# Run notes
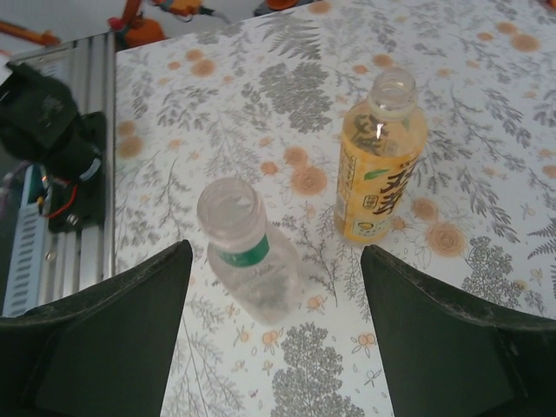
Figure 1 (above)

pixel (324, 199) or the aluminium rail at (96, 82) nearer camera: Pixel (324, 199).
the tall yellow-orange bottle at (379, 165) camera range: 0.245 m.
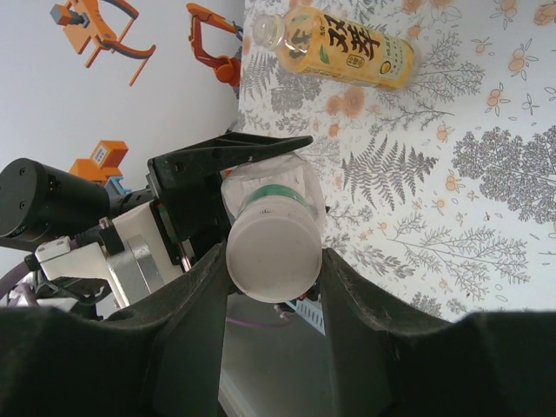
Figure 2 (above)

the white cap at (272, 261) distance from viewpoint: 0.133 m.
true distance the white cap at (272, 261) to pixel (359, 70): 0.300 m.
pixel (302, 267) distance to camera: 0.133 m.
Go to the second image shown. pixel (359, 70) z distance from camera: 0.365 m.
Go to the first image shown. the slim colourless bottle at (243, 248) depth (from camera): 0.208 m.
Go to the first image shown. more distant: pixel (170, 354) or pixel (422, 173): Pixel (422, 173).
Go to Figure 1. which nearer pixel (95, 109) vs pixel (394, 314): Pixel (394, 314).
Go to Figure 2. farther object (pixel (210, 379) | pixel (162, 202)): Pixel (162, 202).
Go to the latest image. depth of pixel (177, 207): 0.240 m.
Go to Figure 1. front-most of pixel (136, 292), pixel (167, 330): Pixel (136, 292).
